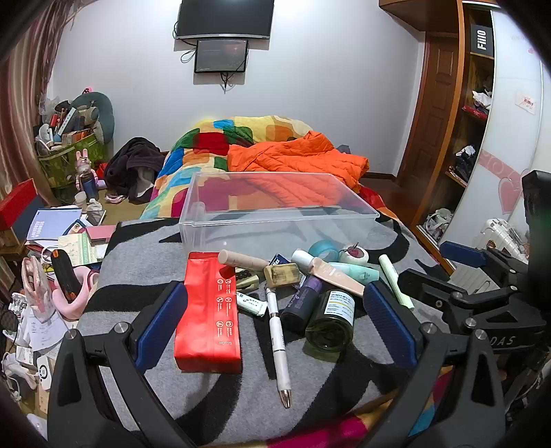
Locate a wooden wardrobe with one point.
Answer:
(458, 138)

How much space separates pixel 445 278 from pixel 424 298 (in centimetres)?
25.8

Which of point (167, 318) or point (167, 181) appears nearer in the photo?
point (167, 318)

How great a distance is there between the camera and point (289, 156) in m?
0.692

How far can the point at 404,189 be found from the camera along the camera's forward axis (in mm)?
2201

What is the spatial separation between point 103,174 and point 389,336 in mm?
1152

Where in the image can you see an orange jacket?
(296, 162)

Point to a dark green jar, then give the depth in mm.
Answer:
[332, 319], 154 mm

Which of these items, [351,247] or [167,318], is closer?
[167,318]

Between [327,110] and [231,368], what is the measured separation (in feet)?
6.709

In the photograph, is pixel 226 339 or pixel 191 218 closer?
pixel 226 339

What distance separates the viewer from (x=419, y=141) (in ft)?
6.010

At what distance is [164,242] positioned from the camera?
273 mm

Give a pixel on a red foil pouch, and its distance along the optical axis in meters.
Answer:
[206, 310], 0.171 meters

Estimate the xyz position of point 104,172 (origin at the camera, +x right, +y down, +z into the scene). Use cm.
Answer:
(-82.3, -24.1, 75.1)

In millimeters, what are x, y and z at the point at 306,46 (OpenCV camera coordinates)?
(262, -1494, 1325)

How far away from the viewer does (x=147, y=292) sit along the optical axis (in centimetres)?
20.4

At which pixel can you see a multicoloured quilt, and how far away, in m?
(213, 141), 0.829 m

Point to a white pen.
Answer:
[279,341]

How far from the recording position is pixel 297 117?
1735 millimetres

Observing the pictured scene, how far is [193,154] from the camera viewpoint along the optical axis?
779mm

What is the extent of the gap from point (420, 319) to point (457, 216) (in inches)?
51.94

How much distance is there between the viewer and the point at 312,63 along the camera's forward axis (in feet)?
4.711
